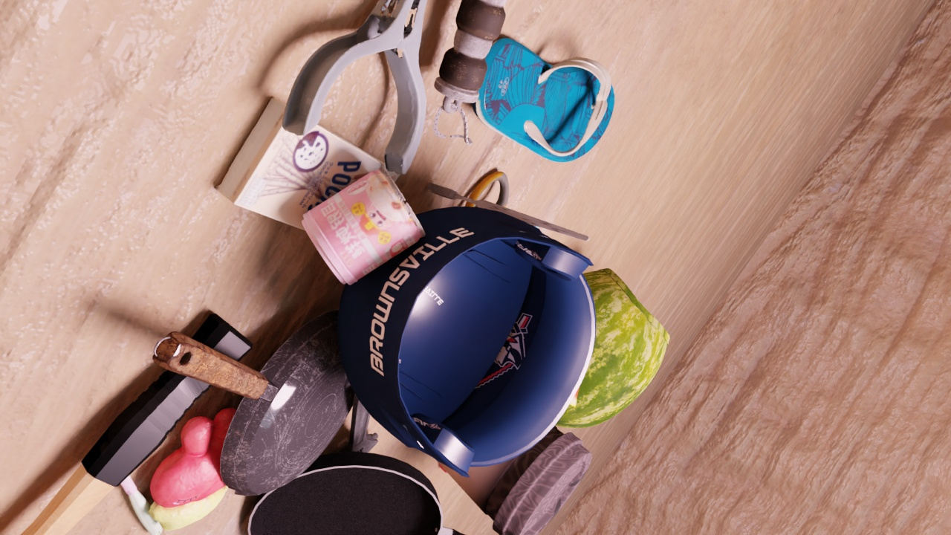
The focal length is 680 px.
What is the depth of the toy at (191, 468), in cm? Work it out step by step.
Opposite edges: (196, 417), (183, 528)
True size ~ 10.4 cm
Apparent size = sqrt((196 - 183)**2 + (528 - 417)**2) = 112 px
Distance = focal length * true size / apparent size = 680 * 10.4 / 112 = 63.1 cm
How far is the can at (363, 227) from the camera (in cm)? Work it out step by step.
Opposite edges: (318, 253), (404, 198)
True size ~ 8.1 cm
Apparent size = sqrt((404 - 318)**2 + (253 - 198)**2) = 102 px
Distance = focal length * true size / apparent size = 680 * 8.1 / 102 = 54.0 cm
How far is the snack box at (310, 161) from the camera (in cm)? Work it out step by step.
Opposite edges: (268, 102), (378, 169)
True size ~ 10.5 cm
Apparent size = sqrt((378 - 268)**2 + (169 - 102)**2) = 129 px
Distance = focal length * true size / apparent size = 680 * 10.5 / 129 = 55.3 cm
